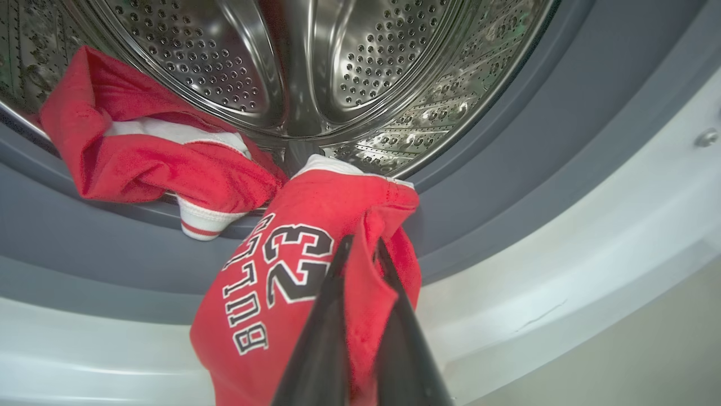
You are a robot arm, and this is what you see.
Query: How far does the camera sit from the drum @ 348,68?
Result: around 41.1 cm
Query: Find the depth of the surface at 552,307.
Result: around 17.3 cm
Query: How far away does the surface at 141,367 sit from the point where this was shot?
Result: around 17.1 cm
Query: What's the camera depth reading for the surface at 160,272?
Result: around 14.4 cm
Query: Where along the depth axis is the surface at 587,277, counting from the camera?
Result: around 16.2 cm
